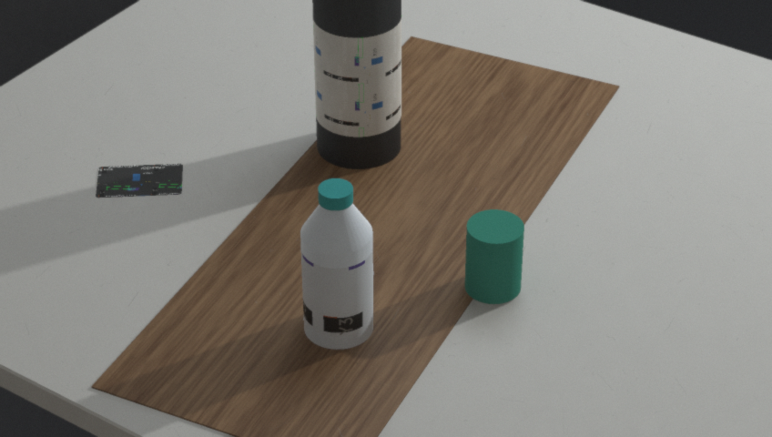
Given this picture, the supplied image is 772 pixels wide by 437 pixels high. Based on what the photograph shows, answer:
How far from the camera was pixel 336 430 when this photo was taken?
147.0cm

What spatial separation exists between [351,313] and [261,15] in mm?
611

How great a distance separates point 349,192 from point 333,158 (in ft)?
0.995

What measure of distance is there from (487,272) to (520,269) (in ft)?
0.113

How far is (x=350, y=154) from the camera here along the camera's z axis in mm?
1771

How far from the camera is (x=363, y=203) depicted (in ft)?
5.687

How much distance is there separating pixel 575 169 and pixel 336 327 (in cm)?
37.2

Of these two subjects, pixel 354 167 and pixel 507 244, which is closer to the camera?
pixel 507 244

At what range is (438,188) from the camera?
175.5 cm

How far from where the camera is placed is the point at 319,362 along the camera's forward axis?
1.539 metres

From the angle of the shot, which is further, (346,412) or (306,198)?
(306,198)

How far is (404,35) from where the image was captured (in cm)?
200.2

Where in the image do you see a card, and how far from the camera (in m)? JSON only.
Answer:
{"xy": [139, 180], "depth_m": 1.768}

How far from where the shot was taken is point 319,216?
4.903 feet

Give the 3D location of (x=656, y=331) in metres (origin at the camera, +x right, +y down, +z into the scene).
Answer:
(0.245, 0.103, 1.576)

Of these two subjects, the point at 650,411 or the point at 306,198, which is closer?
the point at 650,411

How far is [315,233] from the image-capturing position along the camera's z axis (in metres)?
1.495

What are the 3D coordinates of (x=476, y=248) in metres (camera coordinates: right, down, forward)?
(0.082, 0.028, 1.576)
